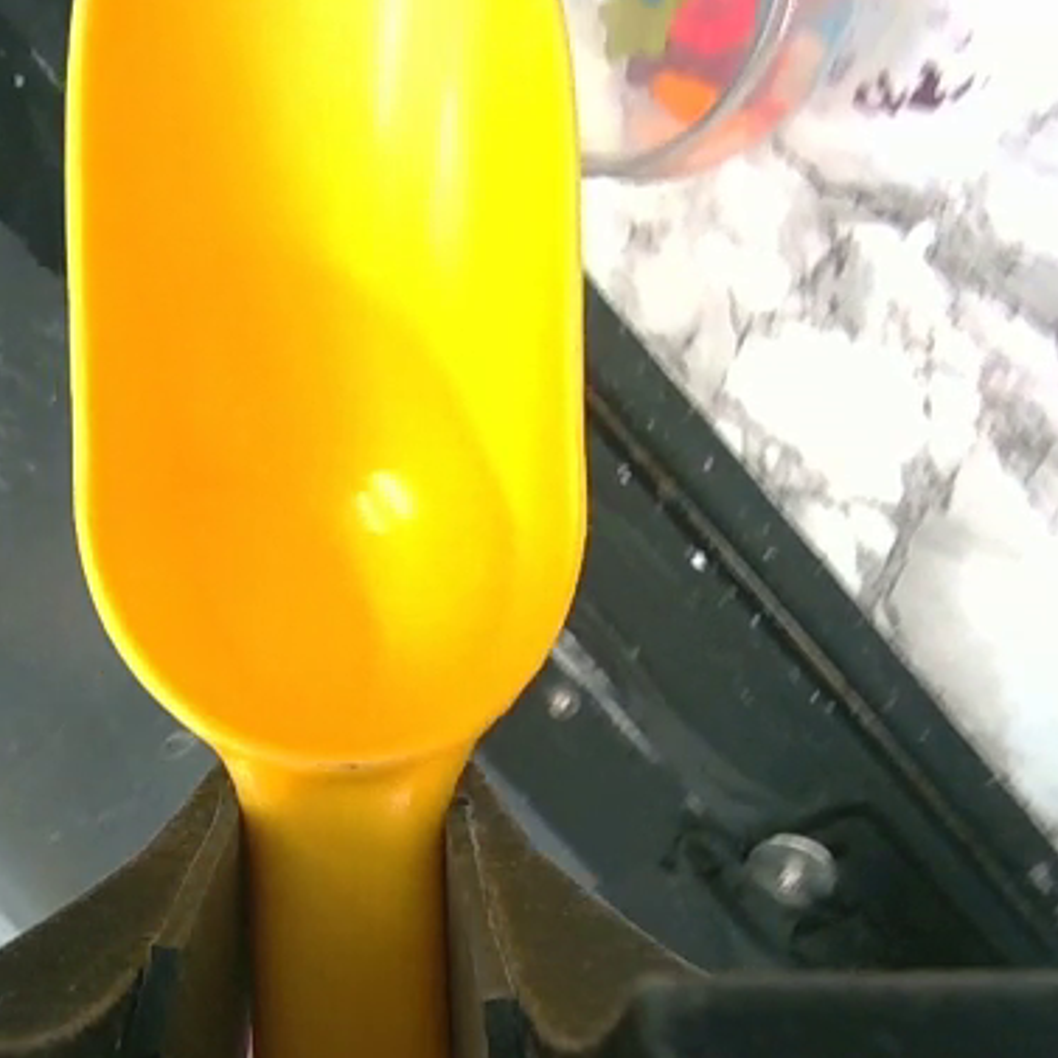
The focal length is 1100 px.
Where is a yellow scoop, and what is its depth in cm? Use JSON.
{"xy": [324, 141], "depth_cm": 13.5}
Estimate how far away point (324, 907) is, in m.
0.121
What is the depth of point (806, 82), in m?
0.266
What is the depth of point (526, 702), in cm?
40.1
